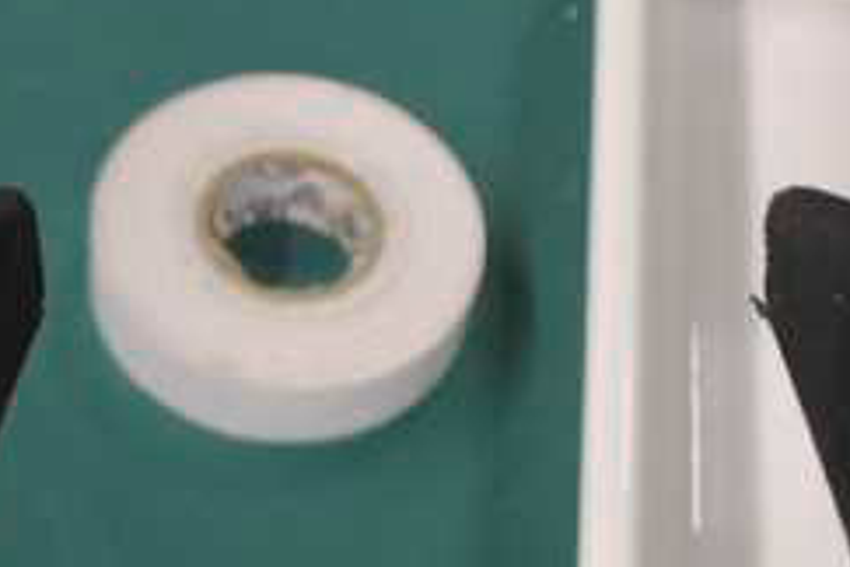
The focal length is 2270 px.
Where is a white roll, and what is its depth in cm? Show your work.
Pixel: (260, 362)
Endpoints: (92, 257), (484, 257)
Size in the image = 484 − 92 = 392 px
True size ≈ 7.5 cm
Distance = focal length × true size ÷ size in the image = 2270 × 7.5 ÷ 392 = 43.4 cm
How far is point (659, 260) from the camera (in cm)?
44.6
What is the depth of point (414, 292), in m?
0.431
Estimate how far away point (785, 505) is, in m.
0.433
